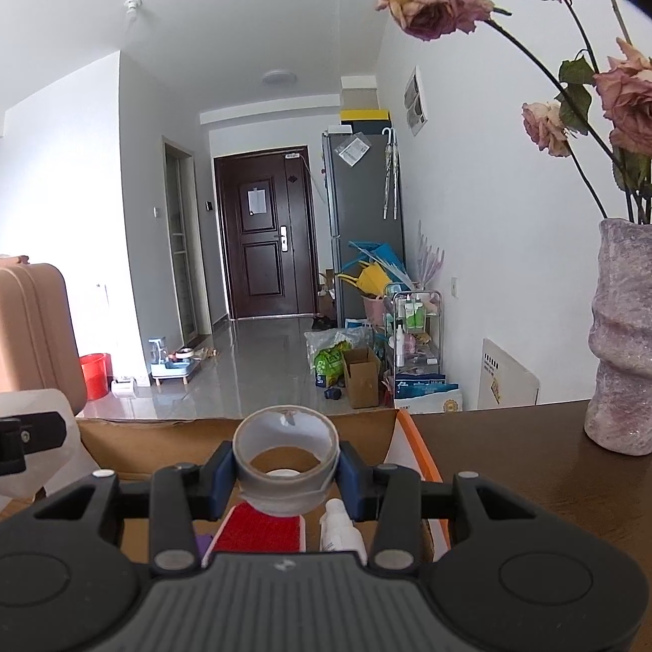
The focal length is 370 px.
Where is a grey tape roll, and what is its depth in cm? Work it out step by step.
Position in the image: (285, 494)
Edges: (236, 466), (339, 455)
Apparent span = √((339 - 236)² + (466 - 455)²) = 104 px
Physical span ≈ 3.6 cm
Depth = focal length × physical span / apparent span = 370 × 3.6 / 104 = 12.8 cm
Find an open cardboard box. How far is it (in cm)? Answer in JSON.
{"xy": [425, 461], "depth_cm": 22.6}
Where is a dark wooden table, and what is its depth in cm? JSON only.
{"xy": [536, 477], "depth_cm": 28.1}
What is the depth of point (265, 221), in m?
4.385
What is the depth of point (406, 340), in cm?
181.0
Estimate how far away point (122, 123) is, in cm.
216.0
